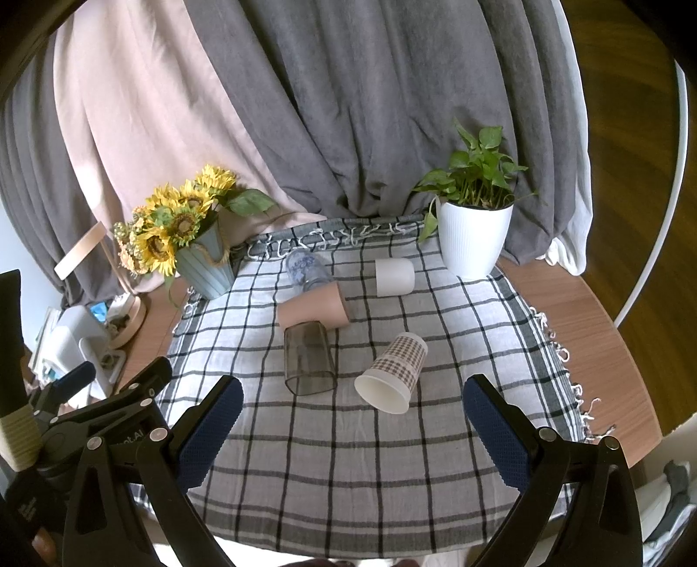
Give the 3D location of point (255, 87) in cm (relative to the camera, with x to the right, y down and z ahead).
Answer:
(-17.5, -38.0, 34.5)

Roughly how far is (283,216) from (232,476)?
1.837 feet

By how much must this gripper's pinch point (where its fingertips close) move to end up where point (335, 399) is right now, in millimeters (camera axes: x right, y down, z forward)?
(-24, 99, 219)

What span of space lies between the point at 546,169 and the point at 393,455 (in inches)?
19.46

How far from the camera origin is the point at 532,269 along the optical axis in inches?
18.20

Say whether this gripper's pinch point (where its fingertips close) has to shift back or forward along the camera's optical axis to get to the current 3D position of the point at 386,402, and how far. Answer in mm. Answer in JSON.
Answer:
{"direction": "forward", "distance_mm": 186}

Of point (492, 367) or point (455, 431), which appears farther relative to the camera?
point (492, 367)

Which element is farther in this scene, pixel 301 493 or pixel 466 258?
pixel 466 258

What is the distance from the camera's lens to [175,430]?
6.5 centimetres

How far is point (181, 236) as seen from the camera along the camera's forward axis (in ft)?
1.22

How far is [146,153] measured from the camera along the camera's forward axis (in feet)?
1.30

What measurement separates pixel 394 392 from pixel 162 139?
26.08 inches

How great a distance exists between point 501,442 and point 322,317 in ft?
1.11

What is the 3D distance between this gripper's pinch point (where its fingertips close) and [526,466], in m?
0.09

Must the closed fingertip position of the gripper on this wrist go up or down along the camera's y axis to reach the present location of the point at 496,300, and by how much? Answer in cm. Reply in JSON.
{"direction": "up", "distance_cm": 3.5}

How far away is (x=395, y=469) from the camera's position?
10.51 inches

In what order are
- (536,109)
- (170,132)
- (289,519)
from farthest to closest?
(170,132) → (536,109) → (289,519)

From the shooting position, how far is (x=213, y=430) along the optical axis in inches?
3.12

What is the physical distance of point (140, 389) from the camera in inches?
4.26

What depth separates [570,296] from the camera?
1.298ft

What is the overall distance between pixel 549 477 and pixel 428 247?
54.3 cm

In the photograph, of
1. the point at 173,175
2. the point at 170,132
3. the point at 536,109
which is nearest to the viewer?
the point at 536,109

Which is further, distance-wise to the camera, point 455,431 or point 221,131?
point 221,131

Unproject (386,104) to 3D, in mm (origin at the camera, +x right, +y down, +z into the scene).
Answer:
(57, -327, 363)

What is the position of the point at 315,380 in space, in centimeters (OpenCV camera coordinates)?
(-5.2, 11.4, 36.6)

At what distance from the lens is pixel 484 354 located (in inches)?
13.90

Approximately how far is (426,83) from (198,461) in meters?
0.57
